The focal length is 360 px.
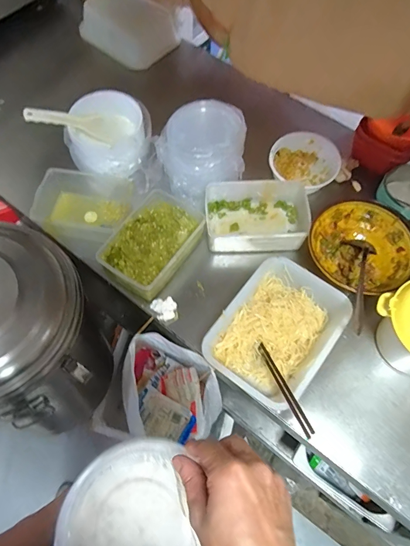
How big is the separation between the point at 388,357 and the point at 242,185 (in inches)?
19.51

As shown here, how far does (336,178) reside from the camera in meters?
0.950

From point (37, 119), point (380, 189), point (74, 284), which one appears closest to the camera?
point (74, 284)

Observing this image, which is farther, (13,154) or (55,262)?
(13,154)

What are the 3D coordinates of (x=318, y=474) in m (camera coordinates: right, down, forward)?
(0.284, 0.508, 0.860)

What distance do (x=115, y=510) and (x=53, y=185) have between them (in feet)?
2.410

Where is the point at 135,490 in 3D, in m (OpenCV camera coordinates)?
(-0.075, 0.235, 0.355)

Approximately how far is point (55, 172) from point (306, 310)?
2.129ft

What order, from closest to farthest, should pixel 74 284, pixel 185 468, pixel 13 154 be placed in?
pixel 185 468 < pixel 74 284 < pixel 13 154

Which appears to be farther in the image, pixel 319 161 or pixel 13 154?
pixel 13 154

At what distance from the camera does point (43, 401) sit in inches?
28.07

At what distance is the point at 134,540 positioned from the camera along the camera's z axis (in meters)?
0.329

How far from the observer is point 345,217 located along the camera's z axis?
0.858m

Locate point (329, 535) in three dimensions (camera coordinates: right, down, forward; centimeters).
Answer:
(44.9, 94.4, 120.5)

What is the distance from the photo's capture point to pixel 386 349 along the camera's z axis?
0.747 m

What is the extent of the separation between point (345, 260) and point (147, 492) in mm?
663

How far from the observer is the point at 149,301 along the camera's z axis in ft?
2.543

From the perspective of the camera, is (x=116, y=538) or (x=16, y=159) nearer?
(x=116, y=538)

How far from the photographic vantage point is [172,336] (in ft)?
2.529

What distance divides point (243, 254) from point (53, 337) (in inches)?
18.38

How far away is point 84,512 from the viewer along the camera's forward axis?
1.060 ft

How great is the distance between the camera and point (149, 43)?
1.199m

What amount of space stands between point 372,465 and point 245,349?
31.7 cm
